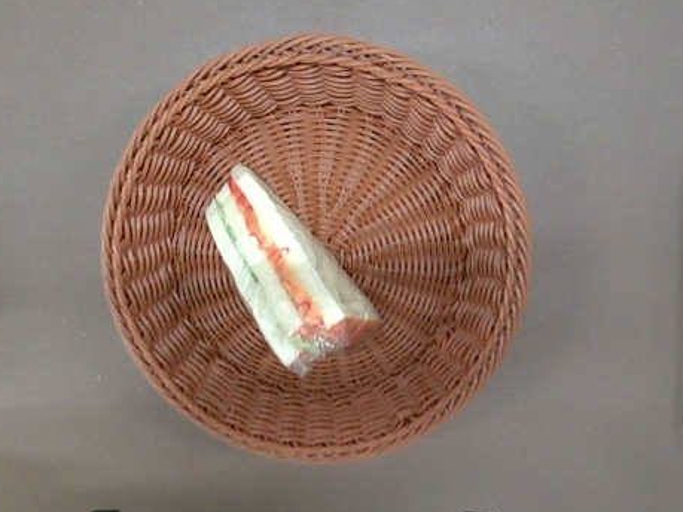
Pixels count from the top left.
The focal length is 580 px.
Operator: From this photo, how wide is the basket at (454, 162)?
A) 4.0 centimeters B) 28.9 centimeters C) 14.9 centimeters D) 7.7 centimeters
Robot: B
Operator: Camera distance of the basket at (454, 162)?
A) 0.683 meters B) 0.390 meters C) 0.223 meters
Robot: B
